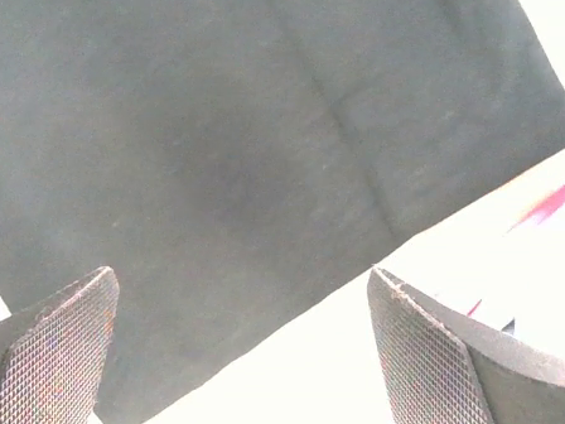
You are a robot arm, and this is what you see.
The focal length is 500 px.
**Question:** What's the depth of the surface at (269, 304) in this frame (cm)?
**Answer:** The range from the camera to the surface at (269, 304) is 33.2 centimeters.

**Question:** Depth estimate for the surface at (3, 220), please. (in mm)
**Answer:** From the viewpoint of this photo, the surface at (3, 220) is 303 millimeters away.

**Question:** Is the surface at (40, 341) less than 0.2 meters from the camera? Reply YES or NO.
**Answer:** YES

